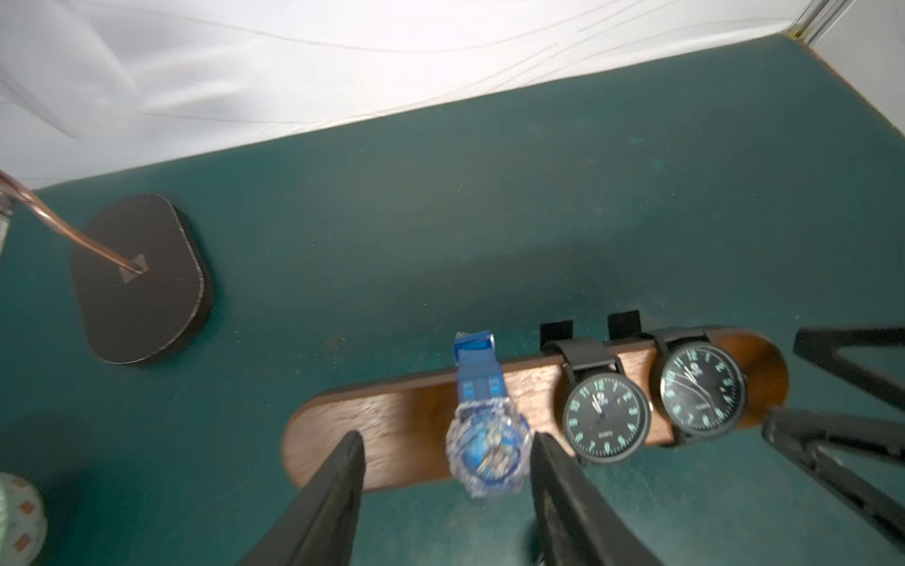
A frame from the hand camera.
### From this photo, how wide is the end black watch at (703, 390) in cm? Number only.
4.2

### What's the camera depth reading for the wooden stand in cm? Number only.
15.1

### I'm wondering whether the blue watch at (490, 451) is less wide than 6 centimeters.
Yes

### Q: distance between the end black watch at (703, 390) and the wooden stand at (391, 422) in cm? Number only.
14.4

### Find the distance between the blue watch at (490, 451) and the camera. I need it in cm. Number only.
13.5

